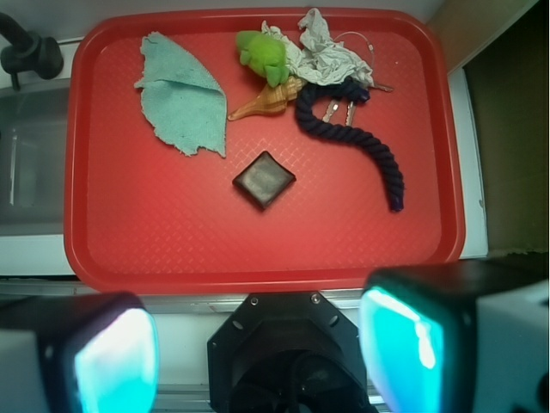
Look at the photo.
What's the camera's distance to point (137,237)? 27.9 cm
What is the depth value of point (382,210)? 28.4 cm
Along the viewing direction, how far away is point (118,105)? 29.4 cm
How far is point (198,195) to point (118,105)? 13.2 cm
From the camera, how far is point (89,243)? 27.8 cm
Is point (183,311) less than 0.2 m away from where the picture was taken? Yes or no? no
